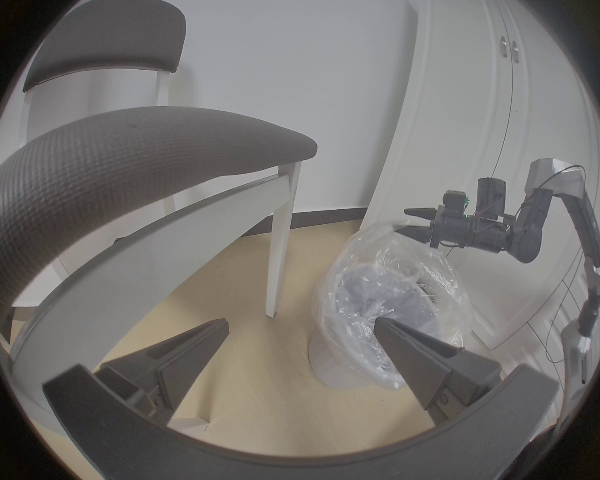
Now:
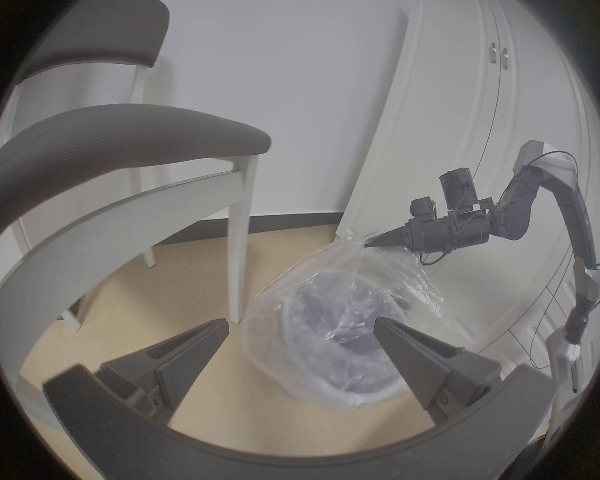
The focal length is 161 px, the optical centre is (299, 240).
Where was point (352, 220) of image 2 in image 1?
[377, 215]
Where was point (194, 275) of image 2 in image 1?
[227, 272]
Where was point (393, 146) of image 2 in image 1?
[415, 141]
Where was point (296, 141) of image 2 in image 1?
[319, 139]
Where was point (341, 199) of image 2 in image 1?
[363, 195]
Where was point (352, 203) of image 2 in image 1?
[376, 198]
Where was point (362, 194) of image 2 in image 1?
[386, 189]
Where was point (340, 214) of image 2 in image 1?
[363, 209]
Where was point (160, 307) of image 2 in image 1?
[196, 304]
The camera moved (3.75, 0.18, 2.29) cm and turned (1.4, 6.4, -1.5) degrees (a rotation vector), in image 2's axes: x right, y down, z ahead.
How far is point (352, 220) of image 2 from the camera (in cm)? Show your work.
In image 1: (377, 215)
Lens distortion: small
Corrected for the turn = (377, 215) rotated by (-1.4, -6.4, 1.5) degrees = (356, 222)
Disparity in x = 356 - 352 = 4 px, too small to triangulate
Depth ≈ 69.9 cm
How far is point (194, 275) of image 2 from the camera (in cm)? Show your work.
In image 1: (227, 272)
Lens distortion: too large to triangulate
Depth ≈ 47.2 cm
